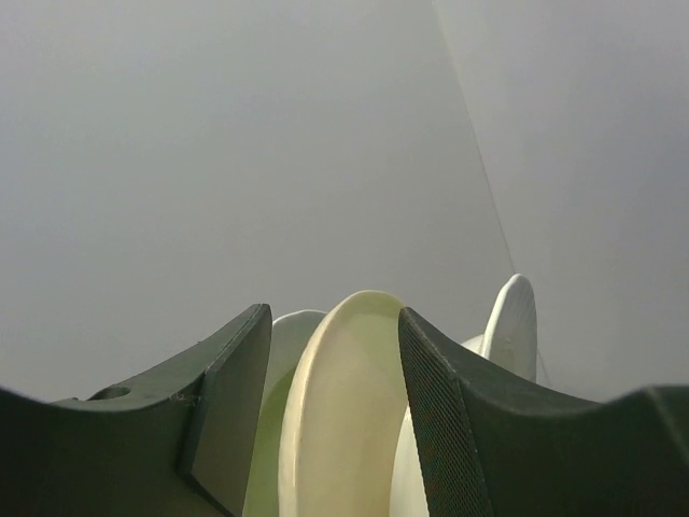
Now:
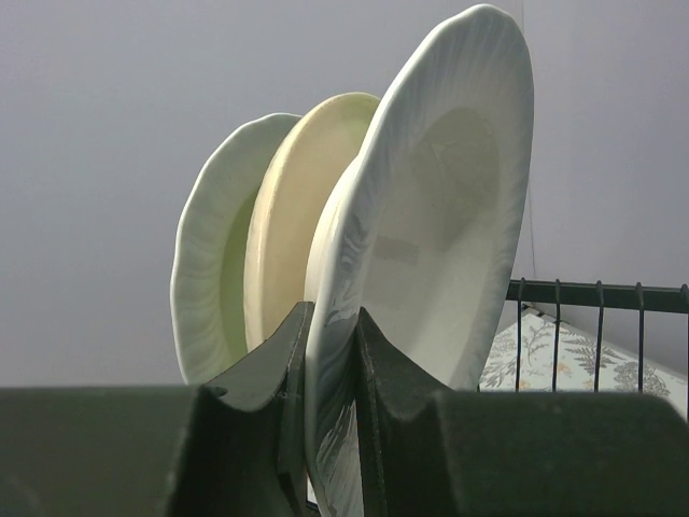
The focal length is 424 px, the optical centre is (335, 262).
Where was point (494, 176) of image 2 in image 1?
[506, 361]
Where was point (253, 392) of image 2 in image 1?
on the gripper
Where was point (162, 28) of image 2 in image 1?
[154, 223]
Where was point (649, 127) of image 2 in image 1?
[622, 233]
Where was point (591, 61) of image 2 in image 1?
[552, 180]
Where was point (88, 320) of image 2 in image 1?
out of view
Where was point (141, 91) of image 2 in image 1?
[137, 283]
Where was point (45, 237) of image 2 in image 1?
hidden
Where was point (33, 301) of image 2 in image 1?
out of view
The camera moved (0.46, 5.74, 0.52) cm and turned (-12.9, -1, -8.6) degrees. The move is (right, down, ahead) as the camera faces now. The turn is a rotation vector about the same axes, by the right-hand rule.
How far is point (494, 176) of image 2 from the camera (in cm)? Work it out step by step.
Match in image 1: (506, 361)
Lens distortion: small
With the camera's turn undone = (506, 361) rotated by (12.9, 1, 8.6) degrees = (500, 289)
Shift in y = 289 - 176 = 113 px
Pixels from centre = 289 - 262 = 27 px
Depth = (focal length · move down - pixels from centre · move ahead) / shift = (424 · 5.74 - 27 · 0.52) / 113 = (2433.76 - 14.04) / 113 = 2419.72 / 113 = 21.4 cm
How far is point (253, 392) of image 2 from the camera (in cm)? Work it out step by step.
Match in image 1: it moves with the camera, so can't triangulate
Depth by eye ≈ 7.3 cm
